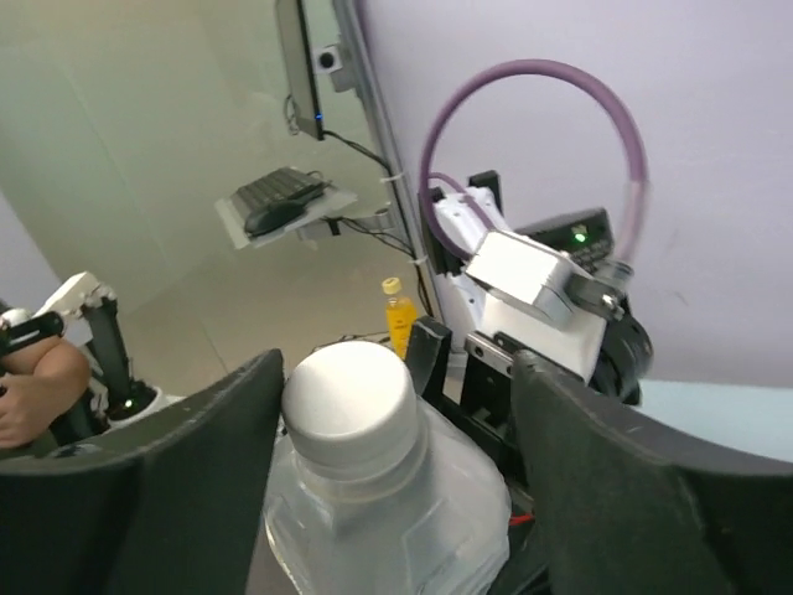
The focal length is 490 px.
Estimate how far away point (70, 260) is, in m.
1.929
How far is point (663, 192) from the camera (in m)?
0.676
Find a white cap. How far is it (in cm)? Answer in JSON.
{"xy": [351, 405], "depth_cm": 13.2}
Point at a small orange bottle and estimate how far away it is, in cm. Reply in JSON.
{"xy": [400, 310], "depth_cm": 83.4}
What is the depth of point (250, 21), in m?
1.017
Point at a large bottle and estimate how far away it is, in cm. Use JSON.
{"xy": [387, 502], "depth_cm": 14.4}
